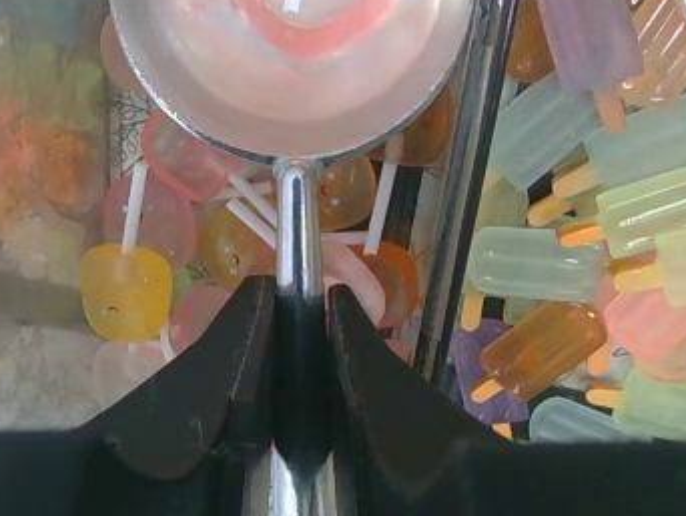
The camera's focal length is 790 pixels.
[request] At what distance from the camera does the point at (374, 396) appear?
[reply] Roughly 0.092 m.
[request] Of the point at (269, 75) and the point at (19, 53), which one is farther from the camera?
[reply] The point at (19, 53) sits farther back.
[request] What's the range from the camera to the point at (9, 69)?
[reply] 0.165 m or so.
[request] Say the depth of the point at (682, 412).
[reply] I'd estimate 0.187 m.
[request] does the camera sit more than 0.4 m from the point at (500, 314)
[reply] no
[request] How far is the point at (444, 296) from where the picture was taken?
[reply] Approximately 0.175 m.
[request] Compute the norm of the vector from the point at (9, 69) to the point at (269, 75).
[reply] roughly 0.072 m
